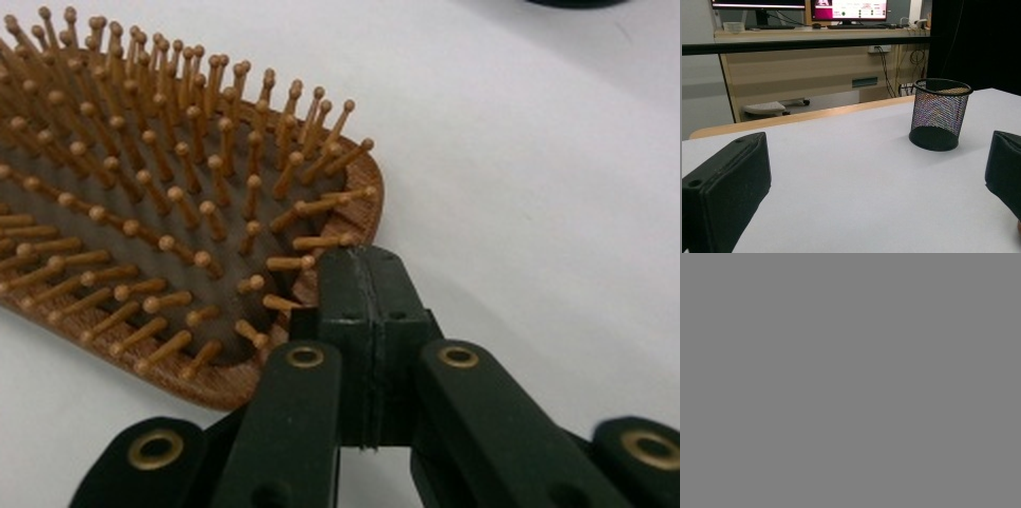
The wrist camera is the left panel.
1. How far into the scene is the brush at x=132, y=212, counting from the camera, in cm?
10.2cm
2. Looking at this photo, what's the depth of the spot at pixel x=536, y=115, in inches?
6.3in
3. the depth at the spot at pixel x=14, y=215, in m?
0.103m
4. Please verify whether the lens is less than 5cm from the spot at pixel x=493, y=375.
no
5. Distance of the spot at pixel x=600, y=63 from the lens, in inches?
6.8in
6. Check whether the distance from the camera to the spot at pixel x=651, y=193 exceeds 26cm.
no
